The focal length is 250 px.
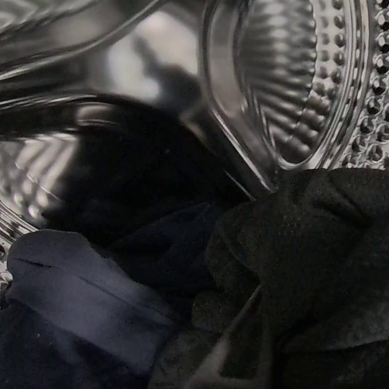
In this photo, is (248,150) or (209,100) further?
(248,150)

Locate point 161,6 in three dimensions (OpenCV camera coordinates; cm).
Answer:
(-3.8, -14.7, 17.6)

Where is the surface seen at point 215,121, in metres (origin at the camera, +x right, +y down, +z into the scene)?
(0.017, -0.068, 0.235)

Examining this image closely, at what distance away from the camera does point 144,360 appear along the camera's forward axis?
144mm

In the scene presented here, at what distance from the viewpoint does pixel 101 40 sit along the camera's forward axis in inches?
7.28

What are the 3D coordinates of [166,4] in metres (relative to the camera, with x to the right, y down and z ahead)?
(-0.034, -0.149, 0.176)

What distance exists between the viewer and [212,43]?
0.197 meters

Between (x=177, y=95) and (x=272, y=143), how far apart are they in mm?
126

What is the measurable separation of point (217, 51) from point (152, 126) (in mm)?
91

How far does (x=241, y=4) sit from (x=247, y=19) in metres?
0.016

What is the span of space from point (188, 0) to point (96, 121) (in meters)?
0.132

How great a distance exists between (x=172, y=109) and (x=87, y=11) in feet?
0.359

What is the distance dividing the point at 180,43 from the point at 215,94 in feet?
0.183

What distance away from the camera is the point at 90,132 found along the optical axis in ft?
0.779

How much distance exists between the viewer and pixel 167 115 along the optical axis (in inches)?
8.93

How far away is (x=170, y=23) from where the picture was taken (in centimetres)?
18.5

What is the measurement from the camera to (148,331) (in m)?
0.153

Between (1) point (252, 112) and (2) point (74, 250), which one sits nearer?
(2) point (74, 250)

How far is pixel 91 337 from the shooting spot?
0.453ft

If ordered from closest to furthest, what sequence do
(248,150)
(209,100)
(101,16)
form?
(101,16)
(209,100)
(248,150)

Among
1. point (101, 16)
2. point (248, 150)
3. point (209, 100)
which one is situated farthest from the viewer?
point (248, 150)

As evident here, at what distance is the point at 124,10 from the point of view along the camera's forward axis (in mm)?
174

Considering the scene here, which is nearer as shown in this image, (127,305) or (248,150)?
(127,305)
